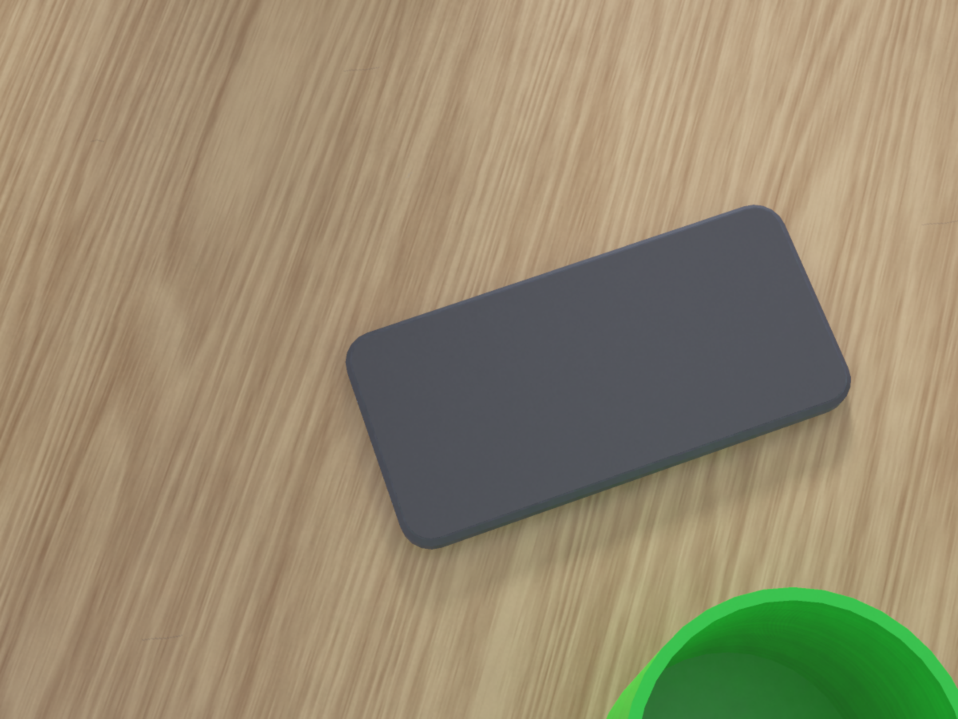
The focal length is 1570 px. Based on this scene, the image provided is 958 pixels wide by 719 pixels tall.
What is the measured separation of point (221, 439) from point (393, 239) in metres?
0.08

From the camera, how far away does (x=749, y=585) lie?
464 millimetres

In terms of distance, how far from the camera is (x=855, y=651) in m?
0.39

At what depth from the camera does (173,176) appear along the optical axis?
0.50 m

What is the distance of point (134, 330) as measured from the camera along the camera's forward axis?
0.49 meters

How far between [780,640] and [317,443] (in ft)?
0.49

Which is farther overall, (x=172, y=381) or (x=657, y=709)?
(x=172, y=381)

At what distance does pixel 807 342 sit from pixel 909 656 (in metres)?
0.14

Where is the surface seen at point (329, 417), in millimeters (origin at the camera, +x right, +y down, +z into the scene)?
(-46, 18, 479)

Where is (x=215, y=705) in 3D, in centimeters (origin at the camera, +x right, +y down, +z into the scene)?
(-7.6, 10.0, 45.4)

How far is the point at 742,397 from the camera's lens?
472mm

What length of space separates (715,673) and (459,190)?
16.9cm

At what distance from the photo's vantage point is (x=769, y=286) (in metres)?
0.48

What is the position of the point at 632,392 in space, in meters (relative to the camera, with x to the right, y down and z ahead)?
(0.046, 0.010, 0.473)

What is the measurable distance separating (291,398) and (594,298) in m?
0.10

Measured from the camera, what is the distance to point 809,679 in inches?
17.66

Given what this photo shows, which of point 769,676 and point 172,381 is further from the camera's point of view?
point 172,381

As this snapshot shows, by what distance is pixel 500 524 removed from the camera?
46.4cm

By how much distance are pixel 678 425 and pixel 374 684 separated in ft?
0.38

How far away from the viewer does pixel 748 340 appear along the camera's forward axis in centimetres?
47.7
